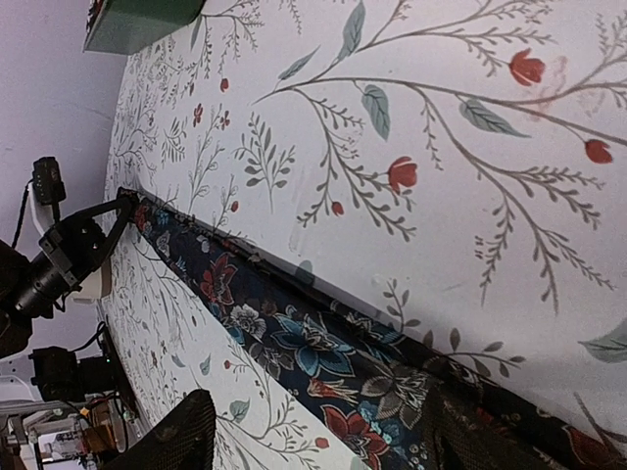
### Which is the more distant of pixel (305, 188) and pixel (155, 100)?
Pixel (155, 100)

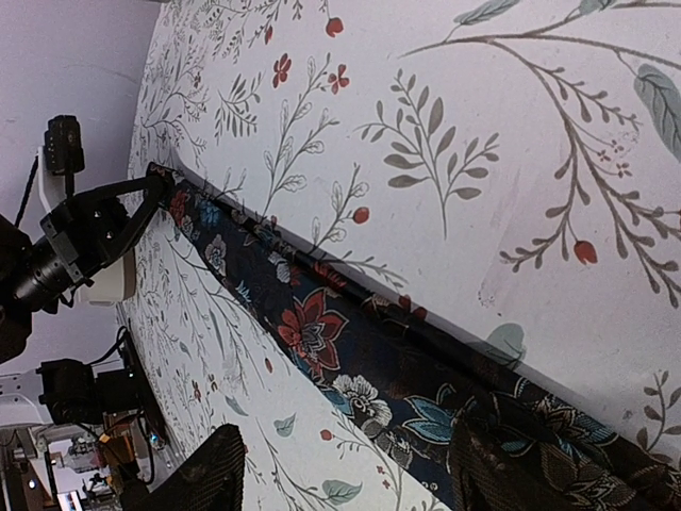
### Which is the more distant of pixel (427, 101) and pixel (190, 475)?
Pixel (427, 101)

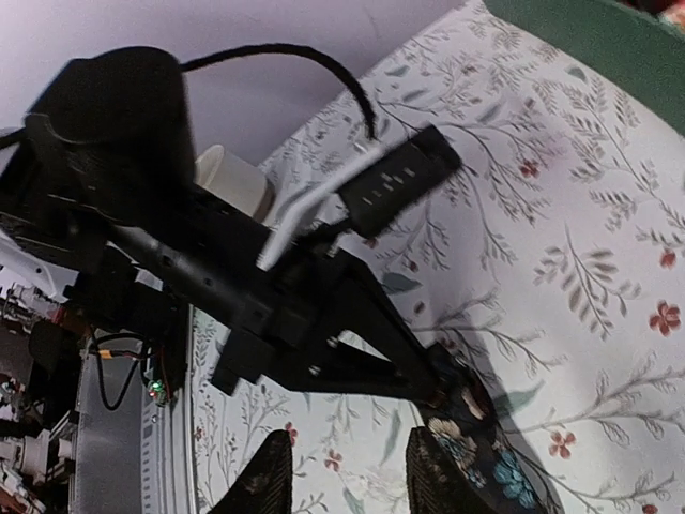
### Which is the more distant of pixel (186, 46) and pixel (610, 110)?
Pixel (186, 46)

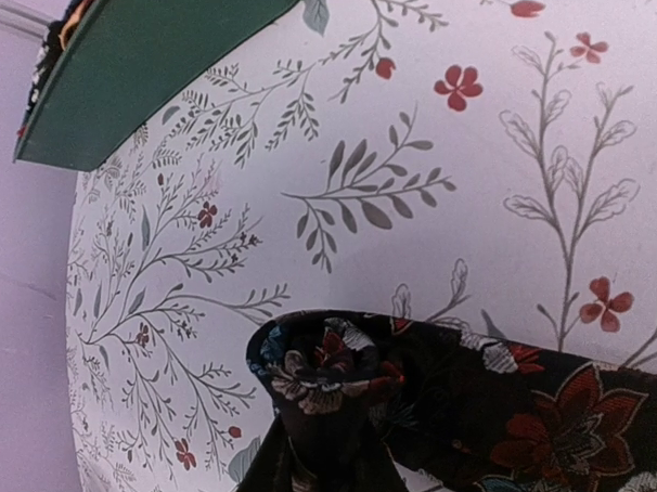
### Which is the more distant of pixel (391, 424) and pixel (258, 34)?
Pixel (258, 34)

